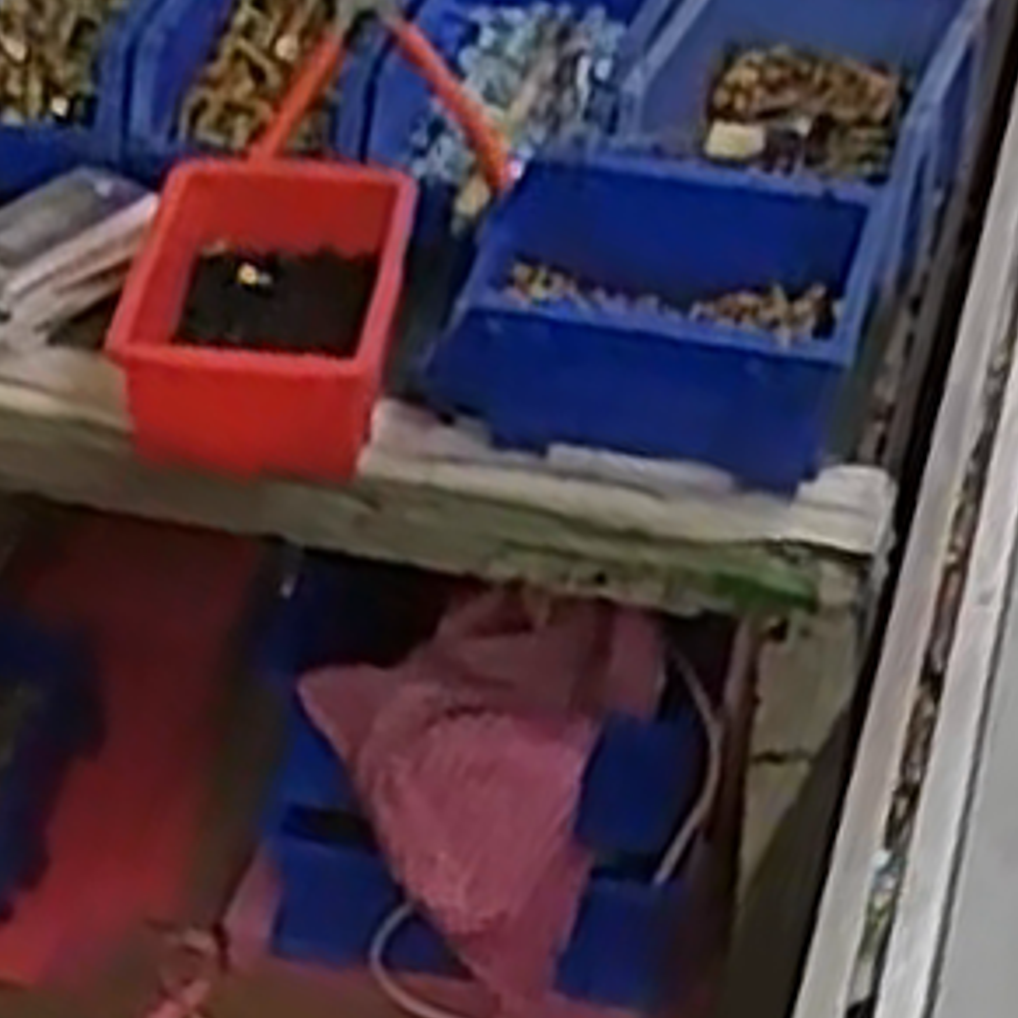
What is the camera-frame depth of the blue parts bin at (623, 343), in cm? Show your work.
Opposite edges: (464, 278), (858, 347)
True size across the line of sight ≈ 15.2 cm
Apparent size = √((858 − 464)² + (347 − 278)²) = 400 px
Focal length ≈ 2450 px
Depth = focal length × true size ÷ apparent size = 2450 × 15.2 ÷ 400 = 93.1 cm
